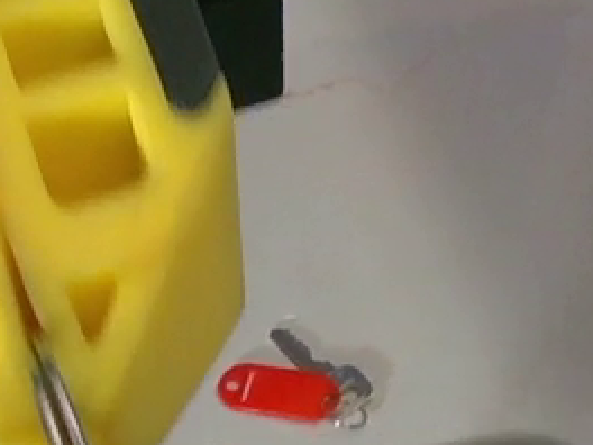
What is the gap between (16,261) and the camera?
8.1 centimetres

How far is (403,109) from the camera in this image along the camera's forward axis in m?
0.483

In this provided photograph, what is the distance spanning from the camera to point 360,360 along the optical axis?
1.169ft

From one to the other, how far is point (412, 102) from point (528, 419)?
20.8 centimetres

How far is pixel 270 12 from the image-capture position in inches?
5.96

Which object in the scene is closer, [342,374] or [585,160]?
[342,374]

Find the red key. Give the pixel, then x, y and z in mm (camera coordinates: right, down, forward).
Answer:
(279, 392), at (-7, 66, 339)

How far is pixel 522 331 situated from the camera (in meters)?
0.367

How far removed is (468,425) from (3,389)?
279mm

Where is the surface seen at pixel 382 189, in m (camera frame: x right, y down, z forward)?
(0.041, -0.014, 0.435)

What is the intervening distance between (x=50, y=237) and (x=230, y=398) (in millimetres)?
267

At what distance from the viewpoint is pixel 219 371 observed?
354 millimetres

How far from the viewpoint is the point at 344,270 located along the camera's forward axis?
395mm

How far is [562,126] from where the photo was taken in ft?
1.532

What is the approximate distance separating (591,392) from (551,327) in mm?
35

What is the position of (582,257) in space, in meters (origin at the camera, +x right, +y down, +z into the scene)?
(0.125, 0.016, 0.397)
